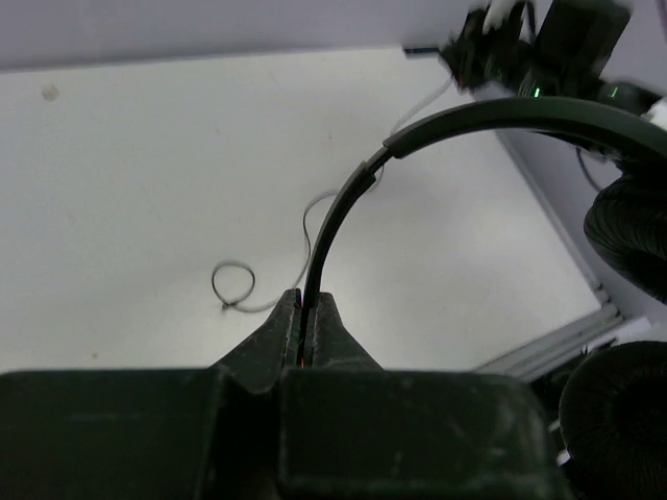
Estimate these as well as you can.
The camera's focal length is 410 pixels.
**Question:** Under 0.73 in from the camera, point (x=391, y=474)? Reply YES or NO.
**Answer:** NO.

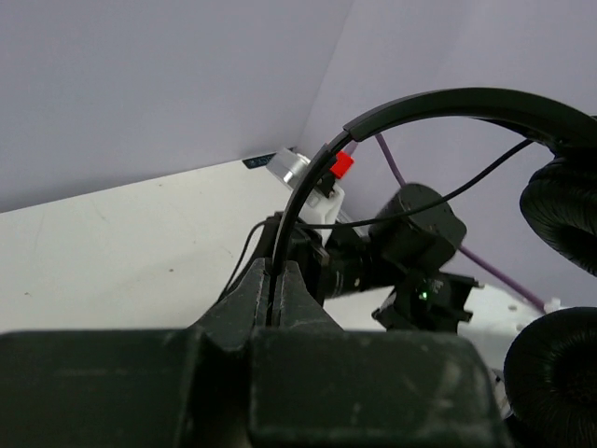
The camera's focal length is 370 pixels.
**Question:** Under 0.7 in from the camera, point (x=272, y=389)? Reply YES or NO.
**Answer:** NO.

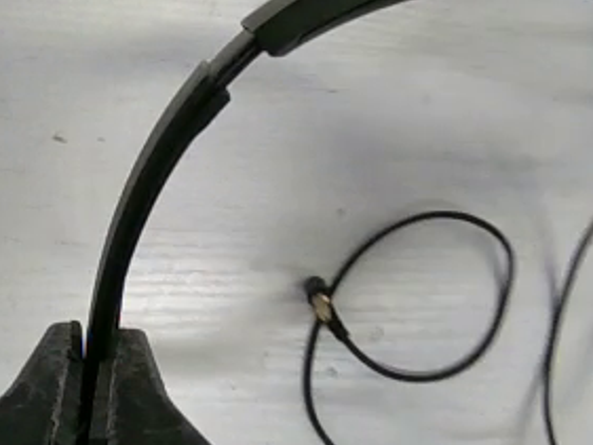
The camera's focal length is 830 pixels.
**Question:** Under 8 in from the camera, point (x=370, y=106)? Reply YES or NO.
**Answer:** NO.

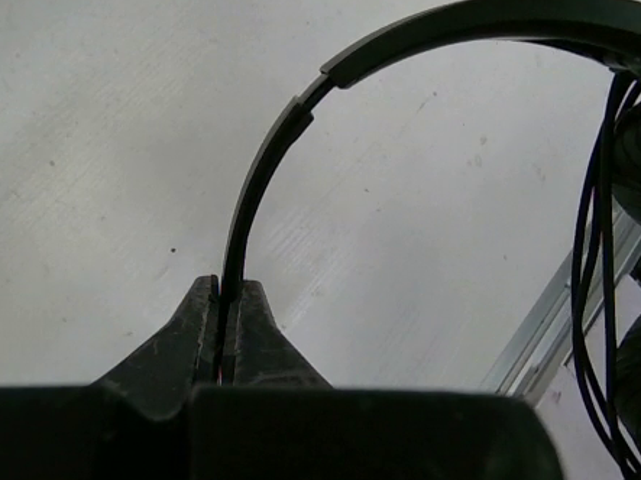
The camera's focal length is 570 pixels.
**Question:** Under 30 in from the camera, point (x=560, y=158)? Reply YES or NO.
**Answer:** YES.

